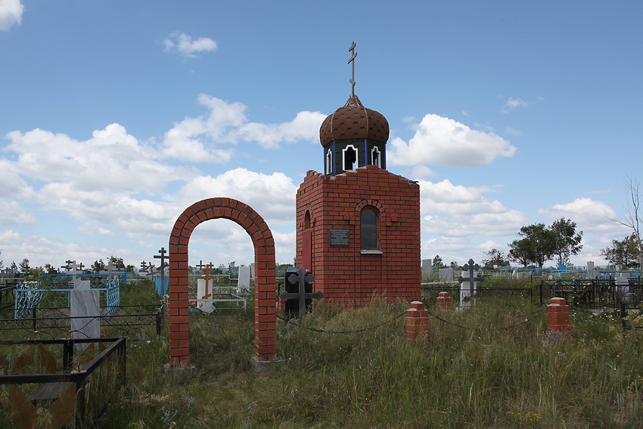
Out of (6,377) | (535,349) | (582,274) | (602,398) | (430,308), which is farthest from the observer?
(582,274)

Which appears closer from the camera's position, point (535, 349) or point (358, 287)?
point (535, 349)

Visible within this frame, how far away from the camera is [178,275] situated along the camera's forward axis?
8133 millimetres

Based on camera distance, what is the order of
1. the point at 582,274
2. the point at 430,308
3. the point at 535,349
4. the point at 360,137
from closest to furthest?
the point at 535,349 < the point at 430,308 < the point at 360,137 < the point at 582,274

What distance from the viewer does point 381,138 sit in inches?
575

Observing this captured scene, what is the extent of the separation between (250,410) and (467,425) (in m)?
2.50

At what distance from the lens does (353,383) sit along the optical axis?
6.59 meters

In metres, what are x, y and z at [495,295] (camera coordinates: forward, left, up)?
(15.82, -5.12, -2.39)

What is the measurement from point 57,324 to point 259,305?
6.57 meters

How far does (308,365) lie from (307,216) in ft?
21.6

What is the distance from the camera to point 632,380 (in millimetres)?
7086

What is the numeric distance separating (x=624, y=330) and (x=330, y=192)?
658 cm

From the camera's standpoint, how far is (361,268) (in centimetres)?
1284

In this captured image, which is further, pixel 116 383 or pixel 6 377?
pixel 116 383

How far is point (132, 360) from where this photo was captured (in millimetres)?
8164

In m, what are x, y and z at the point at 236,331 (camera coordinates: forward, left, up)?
(10.04, 1.59, -2.18)

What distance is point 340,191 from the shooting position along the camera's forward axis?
1280 centimetres

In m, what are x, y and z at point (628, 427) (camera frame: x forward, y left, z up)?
(5.53, -3.16, -2.20)

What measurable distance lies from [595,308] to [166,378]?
12.4 metres

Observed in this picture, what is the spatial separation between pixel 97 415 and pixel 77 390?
728 millimetres

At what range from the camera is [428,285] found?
1992 cm

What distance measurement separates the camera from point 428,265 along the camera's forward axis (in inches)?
918
